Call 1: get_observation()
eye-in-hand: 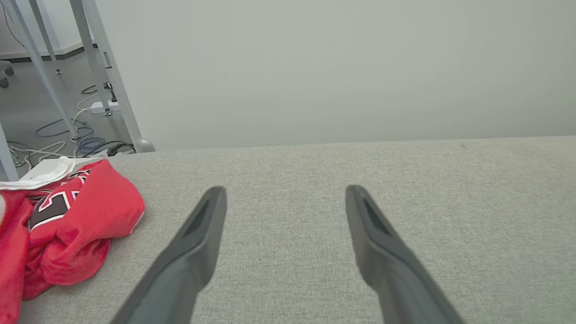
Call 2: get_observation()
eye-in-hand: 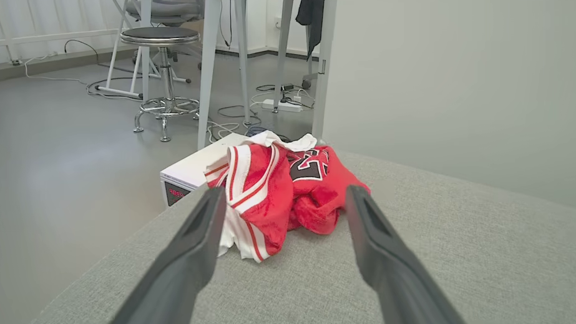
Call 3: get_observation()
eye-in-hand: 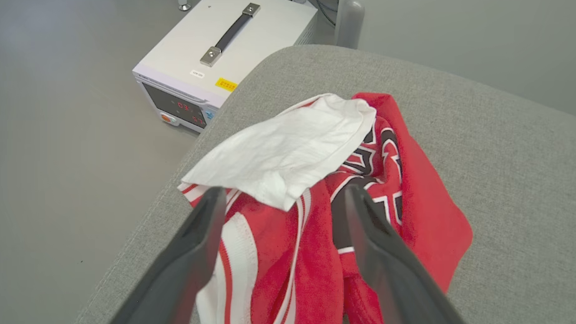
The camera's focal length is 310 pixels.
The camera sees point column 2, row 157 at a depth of 28 in.
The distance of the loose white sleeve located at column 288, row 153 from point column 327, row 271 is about 3 in.
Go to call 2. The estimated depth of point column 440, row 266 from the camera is 12 in.
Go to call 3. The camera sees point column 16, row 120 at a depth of 31 in.
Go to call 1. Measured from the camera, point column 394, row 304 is 3 in away.
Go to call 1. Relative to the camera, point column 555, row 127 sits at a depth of 27 in.
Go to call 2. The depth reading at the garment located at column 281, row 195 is 13 in.
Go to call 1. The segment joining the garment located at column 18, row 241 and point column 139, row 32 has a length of 20 in.
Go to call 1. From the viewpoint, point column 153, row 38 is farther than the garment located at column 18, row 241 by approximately 15 in.
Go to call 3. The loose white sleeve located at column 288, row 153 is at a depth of 7 in.
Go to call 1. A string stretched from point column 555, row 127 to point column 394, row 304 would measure 33 in.
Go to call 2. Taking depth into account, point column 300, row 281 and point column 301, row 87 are 84 in apart.
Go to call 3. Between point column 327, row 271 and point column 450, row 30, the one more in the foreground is point column 327, row 271.
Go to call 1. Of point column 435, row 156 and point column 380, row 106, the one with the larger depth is point column 380, row 106.
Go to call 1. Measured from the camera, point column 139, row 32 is 24 in away.
